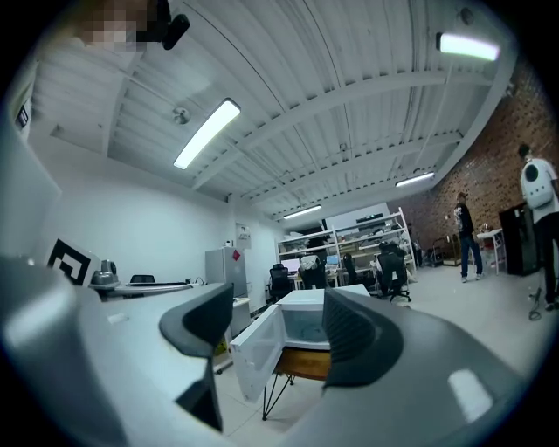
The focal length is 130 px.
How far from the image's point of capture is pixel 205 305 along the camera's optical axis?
6.7 centimetres

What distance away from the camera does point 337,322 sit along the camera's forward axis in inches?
2.89

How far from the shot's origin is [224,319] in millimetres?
81

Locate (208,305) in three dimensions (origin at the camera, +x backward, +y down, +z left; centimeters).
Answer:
(-6.9, 5.4, 4.5)

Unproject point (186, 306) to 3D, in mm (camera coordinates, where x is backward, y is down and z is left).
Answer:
(-59, 50, 53)

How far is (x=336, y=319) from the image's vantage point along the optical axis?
0.245 ft

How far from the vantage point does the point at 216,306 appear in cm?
7.5

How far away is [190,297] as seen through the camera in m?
0.068

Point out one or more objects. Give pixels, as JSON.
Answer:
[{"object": "open door", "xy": [254, 349]}]

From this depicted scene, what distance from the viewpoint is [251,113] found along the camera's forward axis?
1.709 m

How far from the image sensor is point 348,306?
68mm
